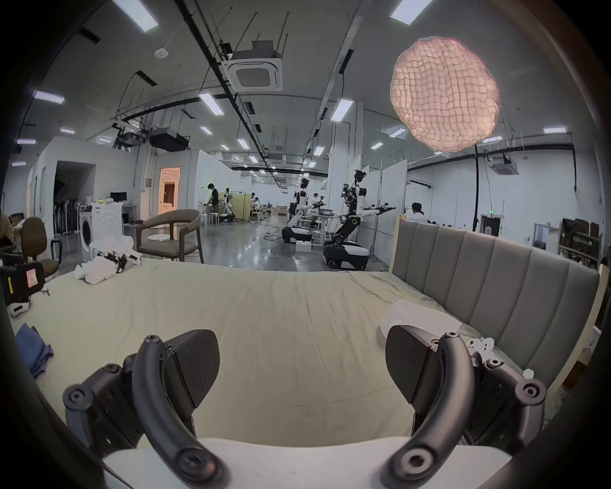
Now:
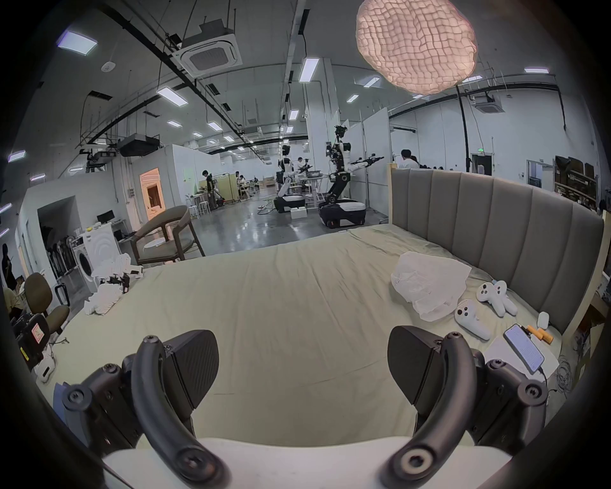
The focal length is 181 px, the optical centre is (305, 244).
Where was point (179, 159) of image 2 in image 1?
[202, 166]
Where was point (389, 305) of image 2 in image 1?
[374, 347]
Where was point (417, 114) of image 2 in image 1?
[436, 170]
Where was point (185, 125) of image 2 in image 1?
[216, 134]
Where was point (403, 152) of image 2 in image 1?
[414, 205]
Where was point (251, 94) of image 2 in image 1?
[283, 121]
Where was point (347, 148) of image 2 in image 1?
[363, 193]
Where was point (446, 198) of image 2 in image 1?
[447, 254]
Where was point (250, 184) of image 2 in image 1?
[263, 208]
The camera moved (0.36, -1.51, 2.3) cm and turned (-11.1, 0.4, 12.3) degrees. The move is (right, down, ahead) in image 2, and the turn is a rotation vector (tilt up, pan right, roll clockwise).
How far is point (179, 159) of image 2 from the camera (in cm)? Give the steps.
Match in image 1: (202, 166)
Lens distortion: too large to triangulate
Estimated depth ≈ 527.2 cm
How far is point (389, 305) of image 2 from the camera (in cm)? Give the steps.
Match in image 1: (374, 347)
Lens distortion: too large to triangulate
Estimated depth ≈ 45.8 cm
